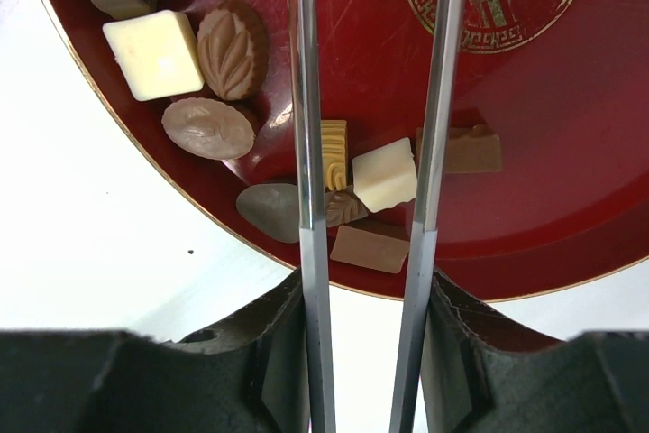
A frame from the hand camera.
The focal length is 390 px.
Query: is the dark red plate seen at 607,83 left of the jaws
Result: No.
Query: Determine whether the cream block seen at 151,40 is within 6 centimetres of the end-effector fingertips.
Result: No.
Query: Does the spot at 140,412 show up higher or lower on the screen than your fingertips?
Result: Lower.
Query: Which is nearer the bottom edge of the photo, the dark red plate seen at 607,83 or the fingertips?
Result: The fingertips.
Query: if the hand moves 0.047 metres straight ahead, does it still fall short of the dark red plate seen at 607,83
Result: Yes.
